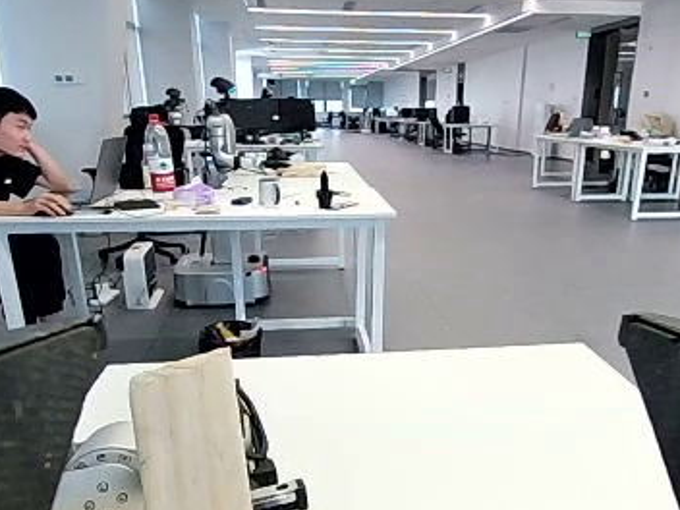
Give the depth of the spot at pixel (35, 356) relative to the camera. around 7.9 cm
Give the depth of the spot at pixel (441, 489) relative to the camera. around 53.6 cm
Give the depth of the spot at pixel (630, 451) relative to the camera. around 59.1 cm
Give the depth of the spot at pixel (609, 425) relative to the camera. around 63.9 cm
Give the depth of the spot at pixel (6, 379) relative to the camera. around 7.3 cm
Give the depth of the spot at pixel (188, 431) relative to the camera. around 21.8 cm
